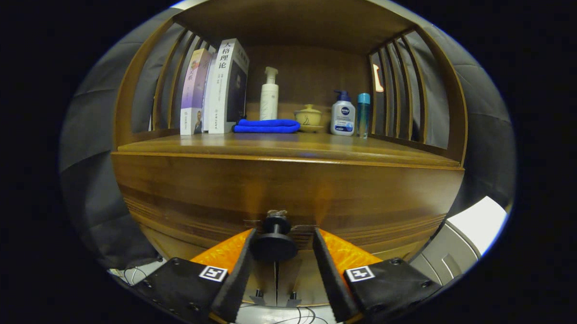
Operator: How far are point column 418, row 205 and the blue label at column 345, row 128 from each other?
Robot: About 28.2 cm.
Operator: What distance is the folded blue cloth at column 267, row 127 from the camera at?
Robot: About 30.4 cm.
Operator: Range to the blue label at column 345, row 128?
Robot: About 37.1 cm.
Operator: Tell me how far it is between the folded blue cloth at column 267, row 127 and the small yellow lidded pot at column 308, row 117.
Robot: About 11.6 cm.
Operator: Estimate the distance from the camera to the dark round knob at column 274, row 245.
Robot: About 11.1 cm.
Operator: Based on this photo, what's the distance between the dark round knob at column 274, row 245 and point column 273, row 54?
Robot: About 56.2 cm.
